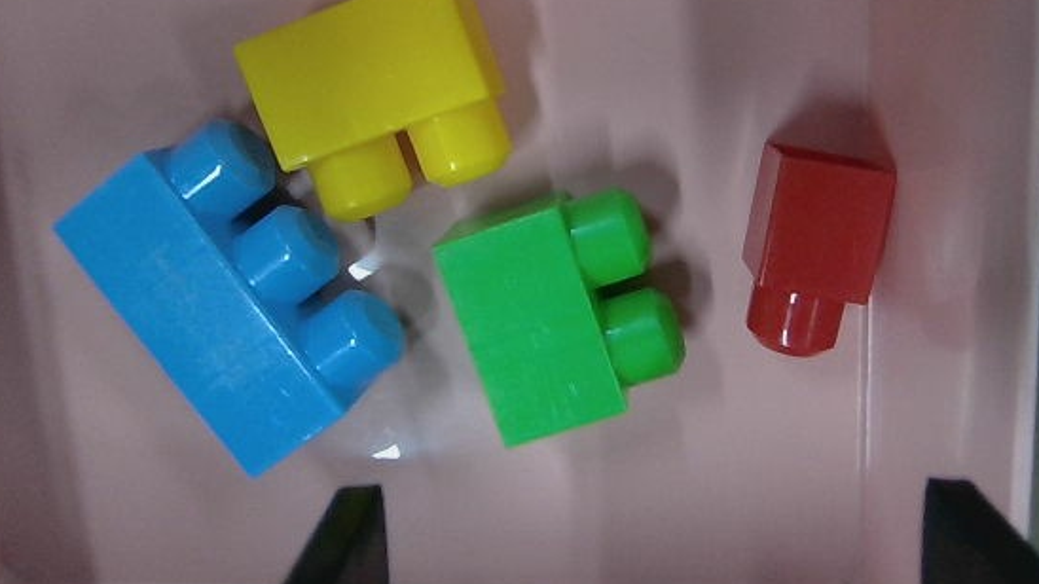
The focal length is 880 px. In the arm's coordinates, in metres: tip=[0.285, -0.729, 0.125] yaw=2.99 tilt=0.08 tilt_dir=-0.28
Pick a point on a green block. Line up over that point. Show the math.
Green block: pixel (562, 346)
Where the gripper would land: (652, 353)
Error right in the picture ≈ -0.026 m
Error up in the picture ≈ 0.003 m
Picture right, in the arm's axes = (cos(yaw), sin(yaw)) = (cos(2.99), sin(2.99)) = (-0.989, 0.151)
Picture up, in the arm's axes = (-sin(yaw), cos(yaw)) = (-0.151, -0.989)
Move = error right * picture right + error up * picture up = -0.026 * (-0.989, 0.151) + 0.003 * (-0.151, -0.989) = (0.025, -0.007) m
Target = tip + move = (0.285, -0.729) + (0.025, -0.007) = (0.310, -0.736) m
Distance to move = sqrt(0.025^2 + (-0.007)^2) = 0.026 m
Lined up to begin with (within 0.02 m)? 0.026 >= 0.02, so no
